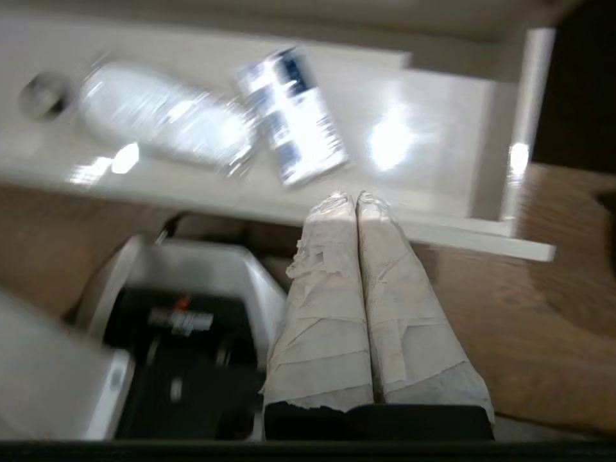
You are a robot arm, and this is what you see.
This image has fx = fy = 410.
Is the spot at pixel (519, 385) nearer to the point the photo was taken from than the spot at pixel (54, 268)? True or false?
true
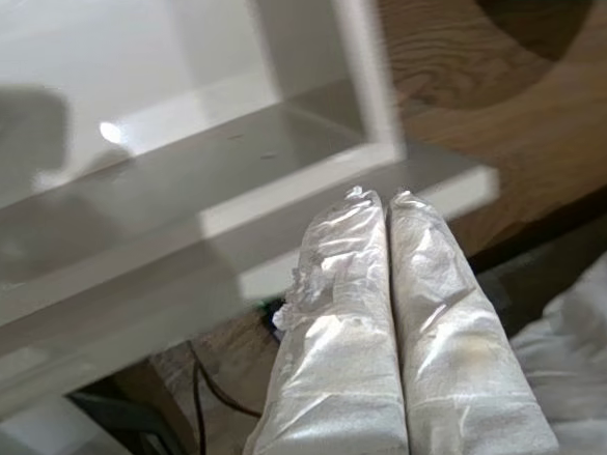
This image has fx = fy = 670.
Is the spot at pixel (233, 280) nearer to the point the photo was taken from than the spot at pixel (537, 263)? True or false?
true
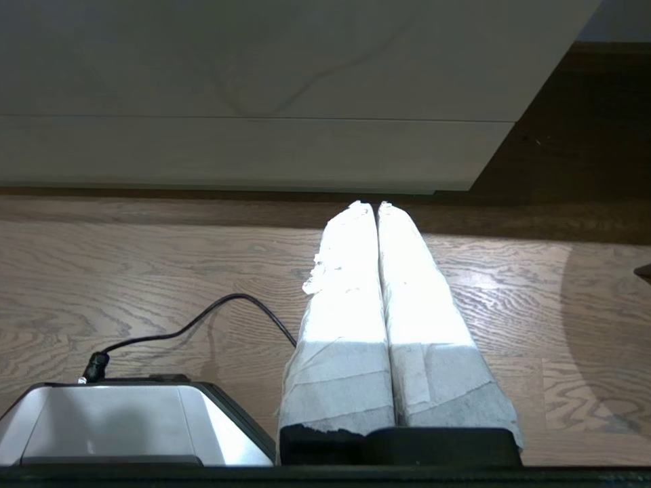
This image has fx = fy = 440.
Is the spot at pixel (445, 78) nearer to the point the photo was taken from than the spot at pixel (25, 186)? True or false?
true
